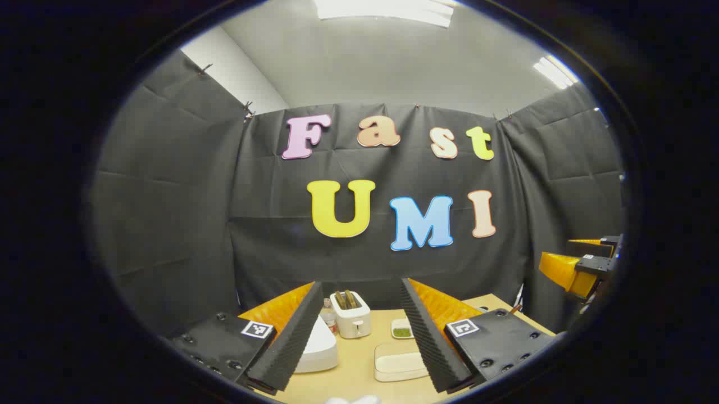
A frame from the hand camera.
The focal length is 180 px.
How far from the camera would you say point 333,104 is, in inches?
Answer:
In camera coordinates, point 333,104 has a depth of 40 inches.
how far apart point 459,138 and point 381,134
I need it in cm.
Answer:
From point 459,138 to point 381,134 it is 51 centimeters.
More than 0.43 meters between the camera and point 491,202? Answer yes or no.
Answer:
yes
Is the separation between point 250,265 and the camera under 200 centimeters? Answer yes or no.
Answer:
yes
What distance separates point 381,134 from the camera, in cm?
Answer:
Point 381,134 is at a depth of 96 centimeters.
